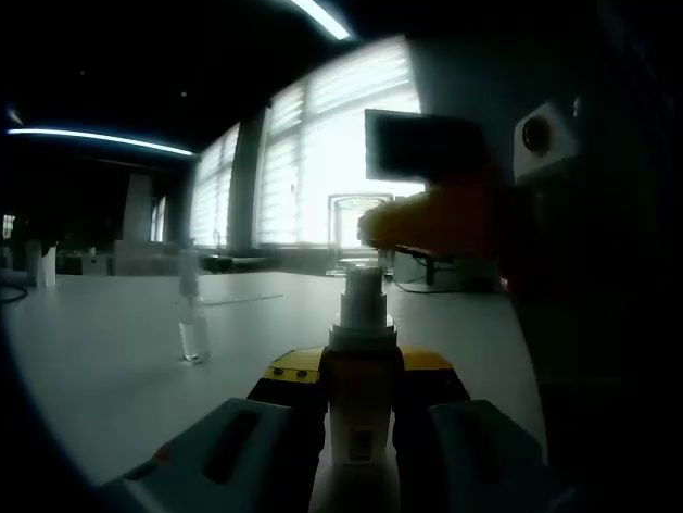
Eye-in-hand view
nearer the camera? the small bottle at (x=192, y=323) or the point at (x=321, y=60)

The small bottle at (x=192, y=323)

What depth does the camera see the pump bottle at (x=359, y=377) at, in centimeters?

8.4cm

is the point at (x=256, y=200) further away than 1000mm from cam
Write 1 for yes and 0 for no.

1

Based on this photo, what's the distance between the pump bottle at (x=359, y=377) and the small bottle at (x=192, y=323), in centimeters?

20.4cm

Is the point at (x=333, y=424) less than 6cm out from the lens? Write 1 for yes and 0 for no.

0

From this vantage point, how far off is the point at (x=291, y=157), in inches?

78.1in

